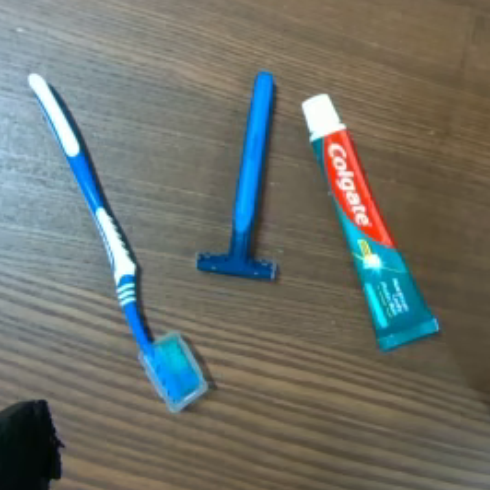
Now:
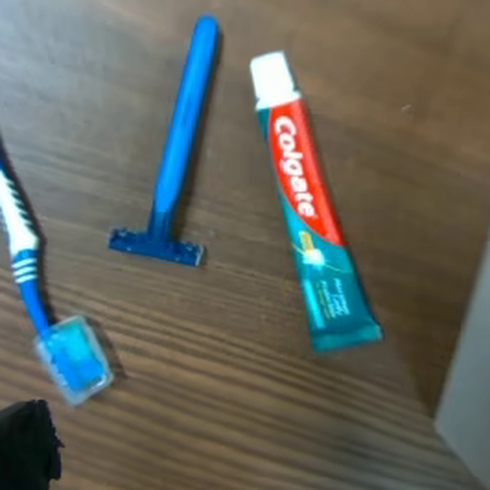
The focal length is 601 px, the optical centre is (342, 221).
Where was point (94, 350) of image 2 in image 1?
[191, 362]
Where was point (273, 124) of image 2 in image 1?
[327, 150]
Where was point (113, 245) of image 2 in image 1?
[200, 266]
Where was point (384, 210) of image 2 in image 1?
[425, 220]
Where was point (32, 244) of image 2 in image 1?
[132, 270]
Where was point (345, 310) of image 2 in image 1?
[404, 307]
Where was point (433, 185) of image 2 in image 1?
[465, 195]
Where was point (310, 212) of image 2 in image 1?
[365, 221]
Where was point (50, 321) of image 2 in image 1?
[150, 339]
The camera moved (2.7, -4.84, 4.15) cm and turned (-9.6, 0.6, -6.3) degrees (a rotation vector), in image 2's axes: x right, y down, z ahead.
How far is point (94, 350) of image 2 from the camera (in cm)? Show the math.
Same point in image 1: (191, 362)
Lens distortion: small
With the camera's turn undone = (191, 362) rotated by (9.6, -0.6, 6.3) degrees = (179, 242)
Parallax in y = 242 − 350 = -108 px
Pixels from centre = 242 − 221 = 21 px
Depth = (focal length × move down − pixels from centre × move ahead) ÷ parallax = (601 × (-4.84) − 21 × 4.15) ÷ (-108) = (-2908.84 − 87.15) ÷ (-108) = -2995.99 ÷ (-108) = 27.7 cm
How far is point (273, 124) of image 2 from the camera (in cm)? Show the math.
Same point in image 1: (327, 150)
Lens distortion: small
With the camera's turn undone = (327, 150) rotated by (9.6, -0.6, 6.3) degrees = (334, 43)
Parallax in y = 43 − 124 = -81 px
Pixels from centre = 43 − 221 = -178 px
Depth = (focal length × move down − pixels from centre × move ahead) ÷ parallax = (601 × (-4.84) − (-178) × 4.15) ÷ (-81) = (-2908.84 − (-738.7)) ÷ (-81) = -2170.14 ÷ (-81) = 26.8 cm
